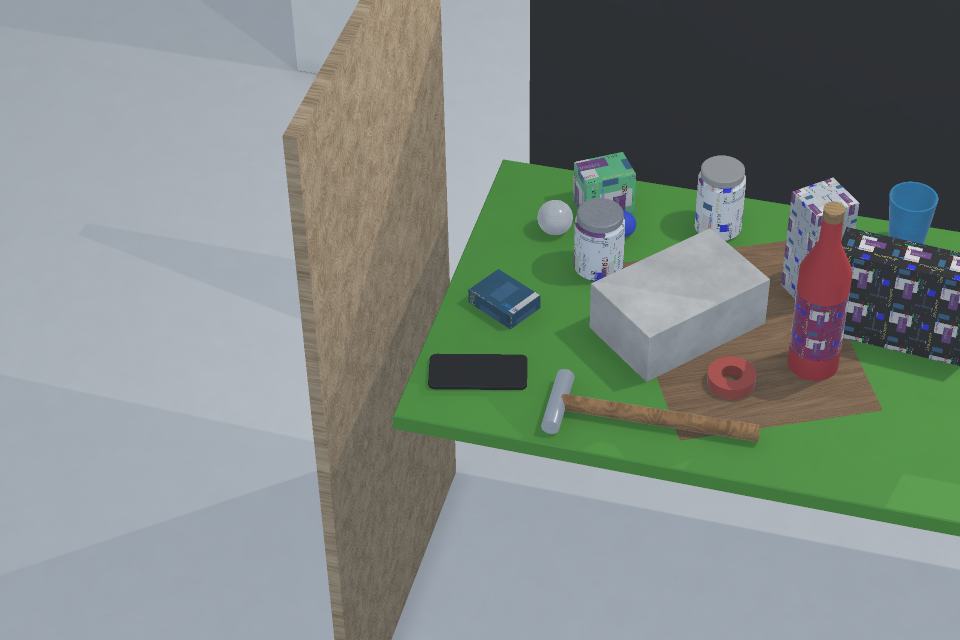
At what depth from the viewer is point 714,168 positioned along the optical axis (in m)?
3.12

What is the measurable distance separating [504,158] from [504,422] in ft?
6.08

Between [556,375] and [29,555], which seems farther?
[29,555]

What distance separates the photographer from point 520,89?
486.4 centimetres

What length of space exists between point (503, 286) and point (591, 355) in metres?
0.18

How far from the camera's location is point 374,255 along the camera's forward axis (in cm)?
305.1

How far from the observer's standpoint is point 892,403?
290.7cm

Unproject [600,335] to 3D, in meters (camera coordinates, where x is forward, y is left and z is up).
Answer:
(3.013, -0.184, -0.024)

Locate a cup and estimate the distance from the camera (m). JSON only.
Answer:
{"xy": [911, 211], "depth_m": 3.061}

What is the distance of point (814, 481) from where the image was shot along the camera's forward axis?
2.79 metres

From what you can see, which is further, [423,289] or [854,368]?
[423,289]

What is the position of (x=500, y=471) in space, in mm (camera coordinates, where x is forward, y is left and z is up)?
(3928, -41, -301)

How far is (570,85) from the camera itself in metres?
3.48

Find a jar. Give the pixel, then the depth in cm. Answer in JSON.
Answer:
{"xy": [599, 238], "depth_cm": 304.5}

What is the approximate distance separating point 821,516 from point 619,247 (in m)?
1.00

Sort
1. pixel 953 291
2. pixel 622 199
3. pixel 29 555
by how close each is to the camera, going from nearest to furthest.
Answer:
pixel 953 291, pixel 622 199, pixel 29 555

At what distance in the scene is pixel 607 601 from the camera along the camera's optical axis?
144.97 inches

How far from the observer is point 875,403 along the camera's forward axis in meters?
2.91

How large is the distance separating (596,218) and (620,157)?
0.664 ft
